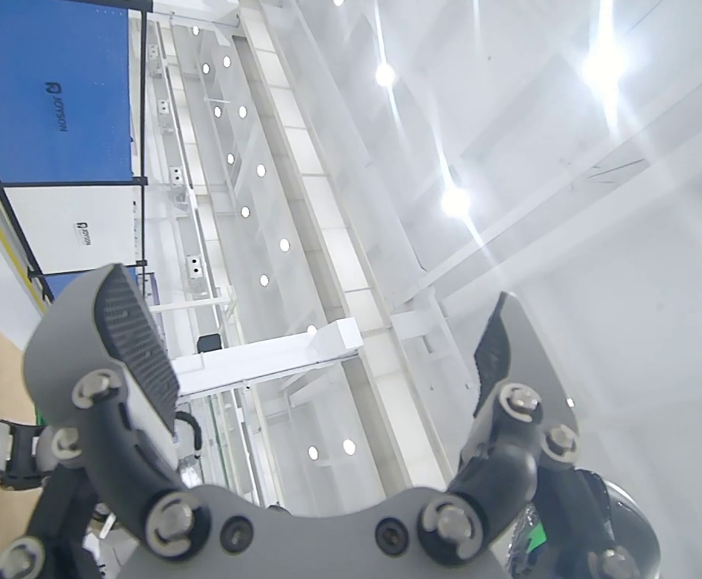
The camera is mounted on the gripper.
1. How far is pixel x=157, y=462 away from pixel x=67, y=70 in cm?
277 centimetres
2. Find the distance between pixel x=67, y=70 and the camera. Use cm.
188 centimetres
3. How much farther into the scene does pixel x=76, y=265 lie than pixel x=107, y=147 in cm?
106 centimetres
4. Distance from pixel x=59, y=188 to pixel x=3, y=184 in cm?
37 centimetres
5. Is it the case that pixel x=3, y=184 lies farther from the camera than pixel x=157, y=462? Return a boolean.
true
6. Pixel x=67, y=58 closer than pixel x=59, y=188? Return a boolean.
true
